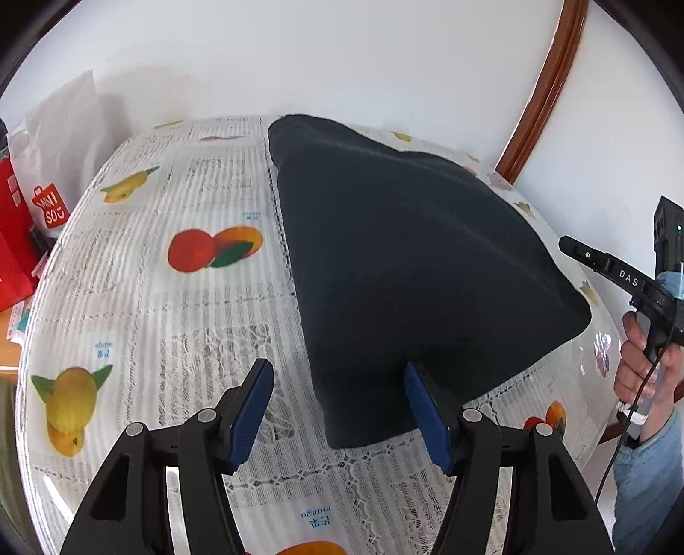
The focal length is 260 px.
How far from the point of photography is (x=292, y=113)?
0.423m

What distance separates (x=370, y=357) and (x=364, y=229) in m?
0.082

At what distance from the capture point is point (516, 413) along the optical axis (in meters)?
0.167

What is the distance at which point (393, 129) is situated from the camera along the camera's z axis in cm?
50.8

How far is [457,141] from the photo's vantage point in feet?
1.853

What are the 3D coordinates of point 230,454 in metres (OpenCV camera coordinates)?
(-0.031, 0.045, 0.061)

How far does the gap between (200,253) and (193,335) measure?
74 mm

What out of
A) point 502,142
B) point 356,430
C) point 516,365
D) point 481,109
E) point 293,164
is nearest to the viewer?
point 356,430

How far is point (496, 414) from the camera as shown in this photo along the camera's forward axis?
16.4 centimetres

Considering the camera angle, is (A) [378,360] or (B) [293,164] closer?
(A) [378,360]

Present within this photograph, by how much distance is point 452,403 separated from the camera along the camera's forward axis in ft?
0.263

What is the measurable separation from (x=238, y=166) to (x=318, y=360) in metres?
0.273

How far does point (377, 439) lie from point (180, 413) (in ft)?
0.361

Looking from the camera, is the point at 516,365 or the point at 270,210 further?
the point at 270,210

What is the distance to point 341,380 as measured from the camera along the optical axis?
11.6cm

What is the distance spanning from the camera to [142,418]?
0.359ft

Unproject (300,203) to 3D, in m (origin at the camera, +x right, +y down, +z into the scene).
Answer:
(-0.026, -0.066, 0.176)
